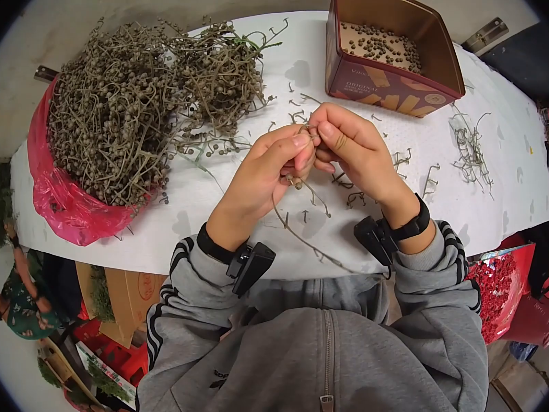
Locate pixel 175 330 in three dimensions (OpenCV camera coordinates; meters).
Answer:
(-0.131, 0.162, 0.219)

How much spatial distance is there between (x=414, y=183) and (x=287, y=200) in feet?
0.707

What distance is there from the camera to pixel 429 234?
0.218 metres

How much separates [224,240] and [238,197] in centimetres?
6.5

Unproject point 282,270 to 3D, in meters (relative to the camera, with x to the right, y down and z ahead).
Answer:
(0.013, 0.105, 0.331)

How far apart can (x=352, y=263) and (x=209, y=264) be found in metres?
0.219

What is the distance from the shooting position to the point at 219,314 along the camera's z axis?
0.274 metres

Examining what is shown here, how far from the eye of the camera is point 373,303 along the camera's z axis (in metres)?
0.379

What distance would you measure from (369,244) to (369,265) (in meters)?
0.097

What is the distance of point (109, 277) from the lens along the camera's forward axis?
621mm

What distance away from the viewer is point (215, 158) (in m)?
0.318

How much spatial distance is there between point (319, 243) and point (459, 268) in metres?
0.222

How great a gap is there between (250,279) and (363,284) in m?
0.265

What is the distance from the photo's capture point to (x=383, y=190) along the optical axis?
0.185m

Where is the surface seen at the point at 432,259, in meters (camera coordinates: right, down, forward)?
(0.215, 0.072, 0.221)

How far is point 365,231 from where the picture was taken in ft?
0.777

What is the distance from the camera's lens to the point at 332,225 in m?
0.313

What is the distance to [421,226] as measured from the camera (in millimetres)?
209
